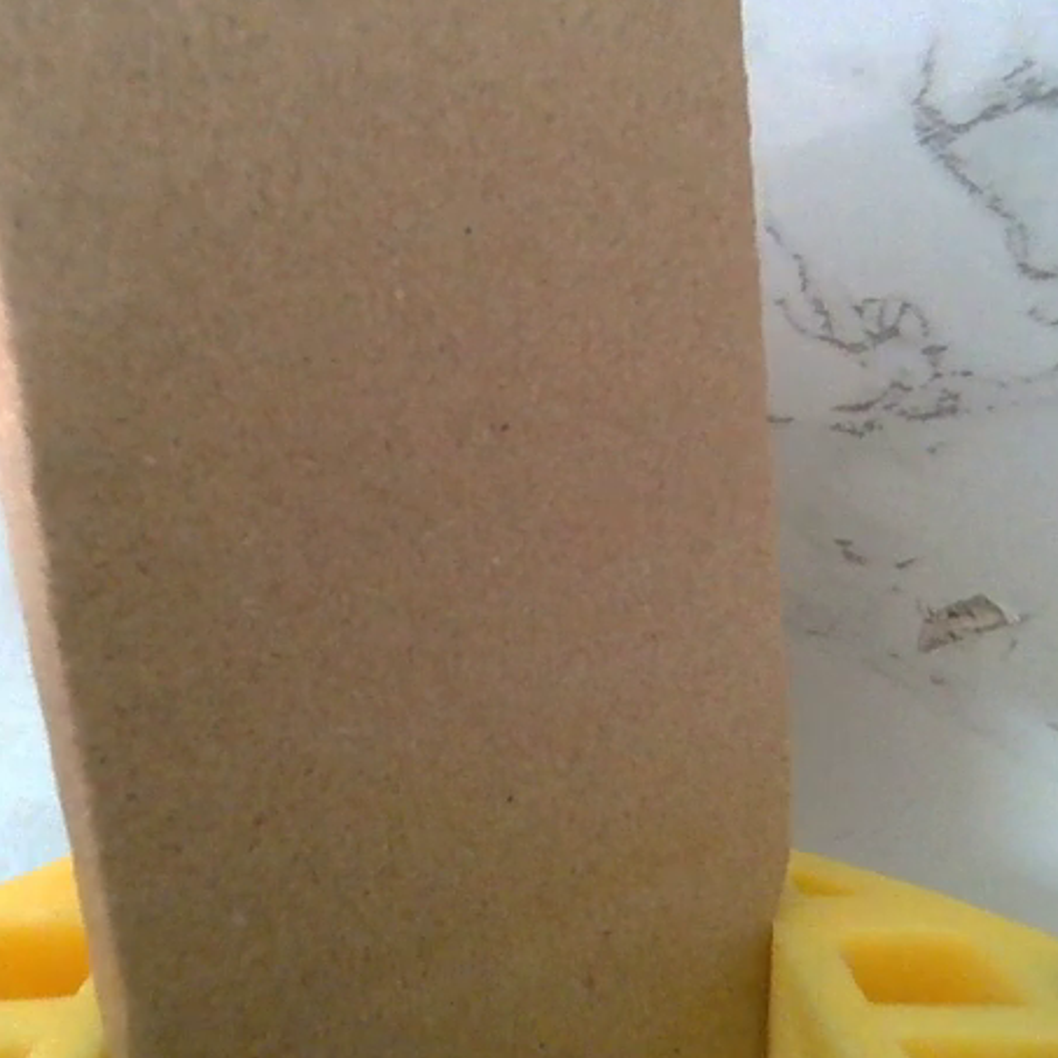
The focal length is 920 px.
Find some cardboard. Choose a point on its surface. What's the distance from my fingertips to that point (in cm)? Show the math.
Where the fingertips would meet: pixel (486, 878), depth ≈ 9.3 cm
Cardboard: pixel (358, 260), depth ≈ 5.4 cm
Ahead = object depth - fingertip depth = 5.4 - 9.3 = -3.9 cm
Right of the fingertips ≈ -0.8 cm
Down from the fingertips ≈ -5.2 cm
Straight-line distance = √(ahead² + right² + down²) = √((-3.9)² + (-0.8)² + (-5.2)²) = 6.5 cm
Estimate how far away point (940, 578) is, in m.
0.112
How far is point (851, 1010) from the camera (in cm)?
5.9
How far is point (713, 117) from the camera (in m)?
0.062
